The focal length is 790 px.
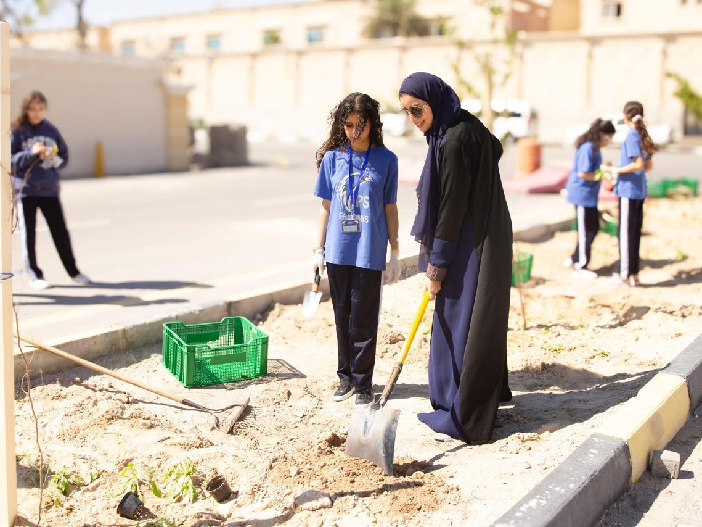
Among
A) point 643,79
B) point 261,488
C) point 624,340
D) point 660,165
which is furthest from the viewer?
point 643,79

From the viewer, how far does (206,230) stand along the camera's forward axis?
11898 mm

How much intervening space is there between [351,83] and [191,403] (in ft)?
153

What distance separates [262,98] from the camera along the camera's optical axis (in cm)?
5276

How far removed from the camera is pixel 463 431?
4303mm

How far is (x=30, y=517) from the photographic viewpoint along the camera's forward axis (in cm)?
350

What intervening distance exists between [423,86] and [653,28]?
46.5 meters

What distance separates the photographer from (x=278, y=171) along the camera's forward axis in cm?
2305

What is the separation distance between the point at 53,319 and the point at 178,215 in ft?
23.1

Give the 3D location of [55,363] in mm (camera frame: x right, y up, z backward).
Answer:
(-1926, -653, -5116)

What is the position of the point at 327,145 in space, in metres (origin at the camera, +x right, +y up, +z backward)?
(-0.14, 0.72, -4.84)

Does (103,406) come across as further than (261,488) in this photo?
Yes

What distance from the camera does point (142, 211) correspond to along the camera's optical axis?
14.0 metres

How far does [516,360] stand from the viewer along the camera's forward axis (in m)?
5.75

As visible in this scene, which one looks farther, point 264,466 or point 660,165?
point 660,165

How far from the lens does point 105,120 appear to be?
20.9 metres

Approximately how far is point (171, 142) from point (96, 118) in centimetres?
263

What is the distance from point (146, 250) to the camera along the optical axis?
10.1 meters

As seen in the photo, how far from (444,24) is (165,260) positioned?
1016 centimetres

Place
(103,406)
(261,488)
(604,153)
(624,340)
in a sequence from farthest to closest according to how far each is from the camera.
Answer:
(604,153)
(624,340)
(103,406)
(261,488)

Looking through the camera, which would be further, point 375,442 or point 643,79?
point 643,79

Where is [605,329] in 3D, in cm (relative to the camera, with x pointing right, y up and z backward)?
(210, -54, -655)

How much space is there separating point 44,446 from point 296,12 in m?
58.1
